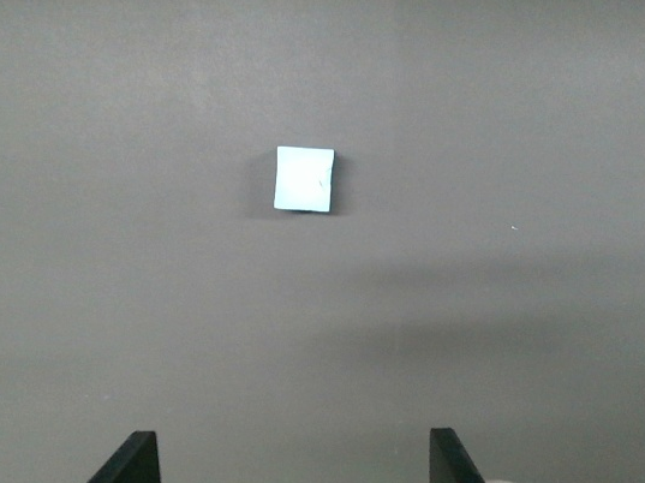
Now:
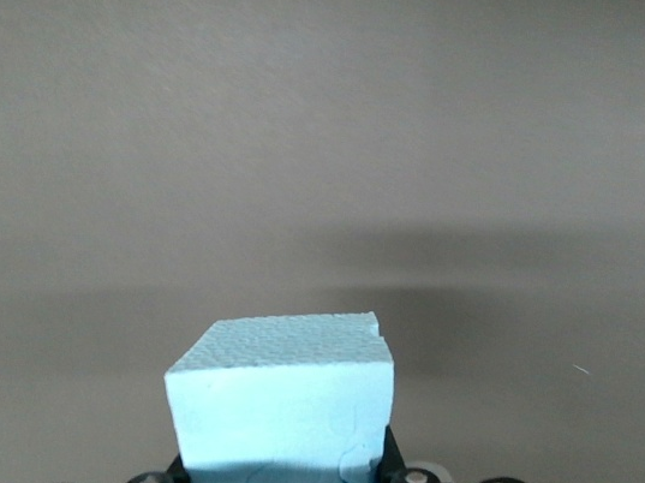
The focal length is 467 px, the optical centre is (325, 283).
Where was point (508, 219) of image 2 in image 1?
[456, 127]
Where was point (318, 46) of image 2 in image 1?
[328, 23]
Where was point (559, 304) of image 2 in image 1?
[495, 182]
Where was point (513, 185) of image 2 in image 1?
[457, 104]
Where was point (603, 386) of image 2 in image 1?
[531, 238]
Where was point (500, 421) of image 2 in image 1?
[464, 269]
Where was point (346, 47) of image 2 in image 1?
[346, 23]
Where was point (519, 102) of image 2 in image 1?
[456, 50]
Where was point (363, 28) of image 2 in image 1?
[355, 10]
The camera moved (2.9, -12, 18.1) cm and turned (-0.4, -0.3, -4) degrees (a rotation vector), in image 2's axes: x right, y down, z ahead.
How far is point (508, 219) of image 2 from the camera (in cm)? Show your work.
In image 1: (456, 127)
Lens distortion: small
Without the rotation = (456, 127) rotated by (0.4, 0.3, 4) degrees = (470, 133)
Disparity in y = 133 - 219 = -86 px
Pixels from centre = 133 - 283 = -150 px
Depth = (focal length · move down - pixels from centre · move ahead) / disparity = (467 · (-12) - (-150) · 18.1) / (-86) = (-5604 - (-2715)) / (-86) = -2889 / (-86) = 33.6 cm
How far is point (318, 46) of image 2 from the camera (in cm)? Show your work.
In image 1: (328, 23)
Lens distortion: small
Without the rotation = (328, 23) rotated by (0.4, 0.3, 4) degrees = (349, 20)
Disparity in x = 349 - 318 = 31 px
Pixels from centre = 349 - 325 = 24 px
Depth = (focal length · move right - pixels from centre · move ahead) / disparity = (467 · 2.9 - 24 · 18.1) / 31 = (1354.3 - 434.4) / 31 = 919.9 / 31 = 29.7 cm
